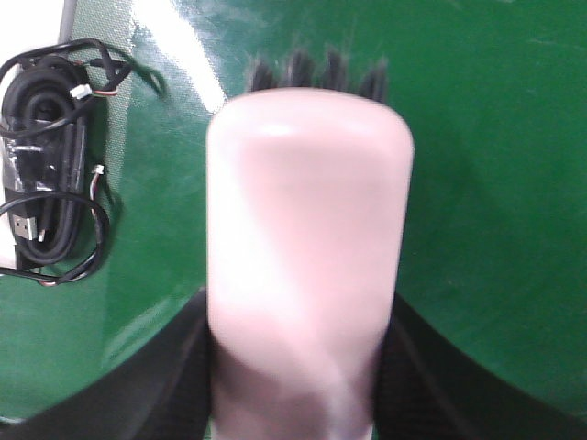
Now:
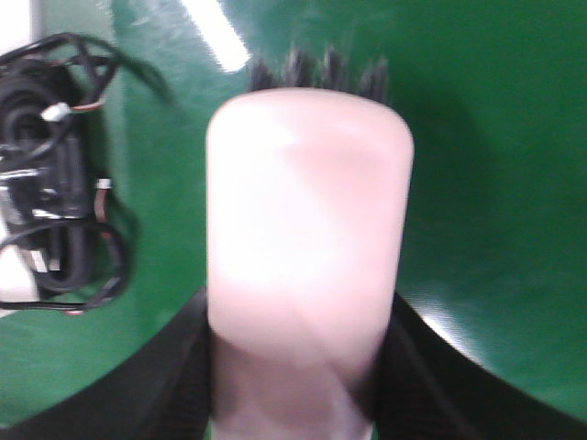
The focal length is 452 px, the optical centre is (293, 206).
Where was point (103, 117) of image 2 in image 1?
[108, 114]
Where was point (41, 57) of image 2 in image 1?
[66, 56]
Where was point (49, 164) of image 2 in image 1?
[56, 144]
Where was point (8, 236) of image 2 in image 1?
[7, 202]
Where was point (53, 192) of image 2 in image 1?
[54, 169]
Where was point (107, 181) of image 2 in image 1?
[102, 168]
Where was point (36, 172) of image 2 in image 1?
[43, 149]
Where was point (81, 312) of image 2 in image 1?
[55, 284]
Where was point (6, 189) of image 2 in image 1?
[14, 160]
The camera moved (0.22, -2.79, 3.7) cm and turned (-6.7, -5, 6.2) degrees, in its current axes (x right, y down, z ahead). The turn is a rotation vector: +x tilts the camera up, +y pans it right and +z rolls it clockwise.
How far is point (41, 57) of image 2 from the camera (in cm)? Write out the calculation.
Match in image 1: (66, 56)
Lens distortion: small
With the camera's turn undone = (66, 56) rotated by (6.7, 5, -6.2) degrees = (87, 26)
Disparity in x = 87 − 41 = 46 px
Pixels from centre = 87 − 293 = -206 px
Depth = (focal length × move right − pixels from centre × move ahead) ÷ disparity = (452 × 0.22 − (-206) × 3.7) ÷ 46 = (99.44 − (-762.2)) ÷ 46 = 861.64 ÷ 46 = 18.7 cm
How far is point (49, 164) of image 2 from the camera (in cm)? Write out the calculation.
Match in image 1: (56, 144)
Lens distortion: small
With the camera's turn undone = (56, 144) rotated by (6.7, 5, -6.2) degrees = (92, 116)
Disparity in y = 116 − 164 = -48 px
Pixels from centre = 116 − 206 = -90 px
Depth = (focal length × move down − pixels from centre × move ahead) ÷ disparity = (452 × (-2.79) − (-90) × 3.7) ÷ (-48) = (-1261.08 − (-333)) ÷ (-48) = -928.08 ÷ (-48) = 19.3 cm
